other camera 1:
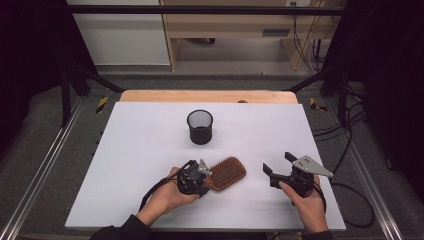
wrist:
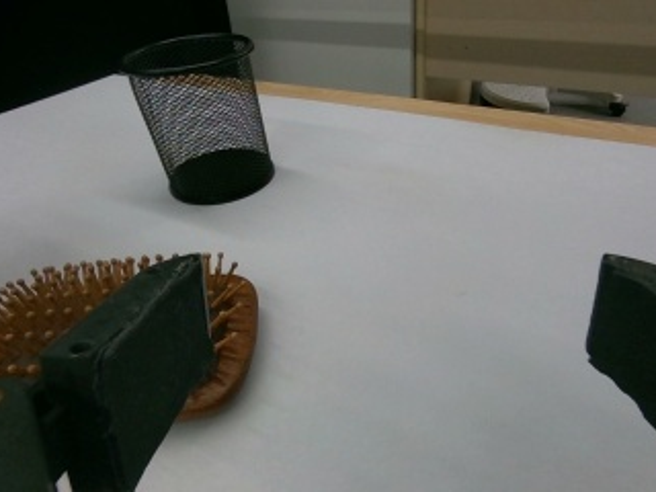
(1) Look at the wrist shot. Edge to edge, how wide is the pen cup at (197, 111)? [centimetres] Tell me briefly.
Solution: For the pen cup at (197, 111), the width is 7.6cm.
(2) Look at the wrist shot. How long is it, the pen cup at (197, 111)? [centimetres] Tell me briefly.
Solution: At its longest, the pen cup at (197, 111) measures roughly 12.6cm.
